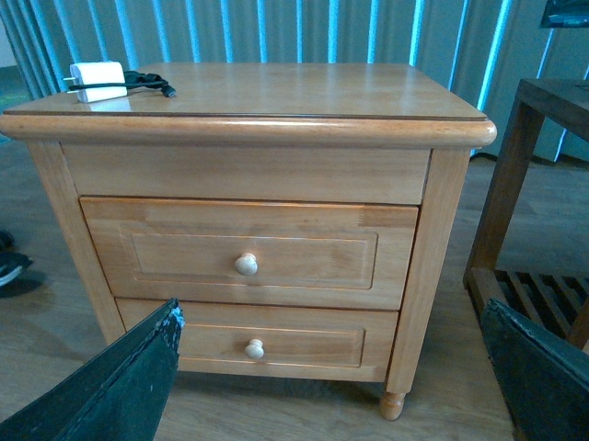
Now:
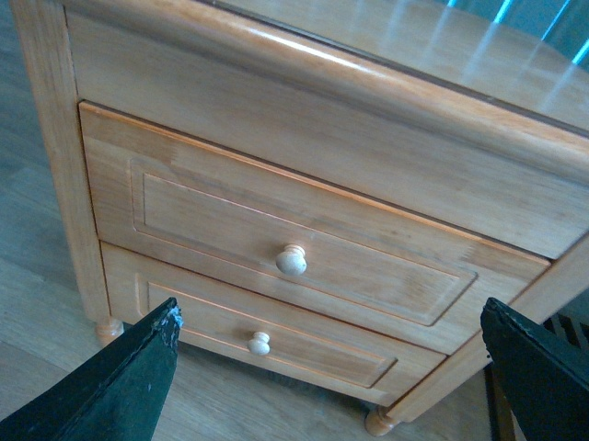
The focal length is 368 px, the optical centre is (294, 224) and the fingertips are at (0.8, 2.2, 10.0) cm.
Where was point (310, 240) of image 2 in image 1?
[254, 245]
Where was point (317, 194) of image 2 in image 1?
[243, 210]
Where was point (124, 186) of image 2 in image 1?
[121, 247]
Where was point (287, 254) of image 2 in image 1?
[240, 260]
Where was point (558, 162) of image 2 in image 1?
[369, 138]
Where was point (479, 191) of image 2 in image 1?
[344, 173]
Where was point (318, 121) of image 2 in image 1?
[225, 162]
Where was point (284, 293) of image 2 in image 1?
[256, 296]
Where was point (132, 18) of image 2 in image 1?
[98, 136]
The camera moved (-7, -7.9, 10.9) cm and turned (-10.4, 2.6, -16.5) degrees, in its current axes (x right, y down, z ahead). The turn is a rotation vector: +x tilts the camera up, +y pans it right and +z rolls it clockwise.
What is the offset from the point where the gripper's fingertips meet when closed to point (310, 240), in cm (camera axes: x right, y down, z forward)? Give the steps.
Match in image 1: (254, 245)
Lens distortion: small
With the camera's turn undone = (254, 245) rotated by (10.4, -2.6, 16.5) degrees = (242, 164)
Disparity in y = 164 − 240 = -76 px
Pixels from centre = 164 − 224 = -60 px
Depth = (focal length × move down − pixels from centre × move ahead) / disparity = (368 × (-7.9) − (-60) × 10.9) / (-76) = (-2907.2 − (-654)) / (-76) = -2253.2 / (-76) = 29.6 cm
Right of the camera = (x − centre x) × depth / focal length = (310 − 294) × 29.6 / 368 = 1.3 cm
Down from the camera = (y − centre y) × depth / focal length = (240 − 224) × 29.6 / 368 = 1.3 cm
From the fingertips = (right, down, depth) − fingertips = (1.3, 1.3, 29.6) − (0.8, 2.2, 10.0) = (0.5, -0.9, 19.6) cm
Between the fingers? no
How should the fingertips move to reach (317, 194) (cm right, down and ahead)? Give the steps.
Match in image 1: (243, 210)
Lens distortion: small
With the camera's turn undone = (243, 210) rotated by (10.4, -2.6, 16.5) degrees = (241, 125)
Disparity in x = 241 − 317 = -76 px
Pixels from centre = 241 − 294 = -53 px
Depth = (focal length × move right − pixels from centre × move ahead) / disparity = (368 × (-7) − (-53) × 10.9) / (-76) = (-2576 − (-577.7)) / (-76) = -1998.3 / (-76) = 26.3 cm
Right of the camera = (x − centre x) × depth / focal length = (317 − 294) × 26.3 / 368 = 1.6 cm
Down from the camera = (y − centre y) × depth / focal length = (194 − 224) × 26.3 / 368 = -2.1 cm
From the fingertips = (right, down, depth) − fingertips = (1.6, -2.1, 26.3) − (0.8, 2.2, 10.0) = (0.8, -4.3, 16.3) cm
Between the fingers? no
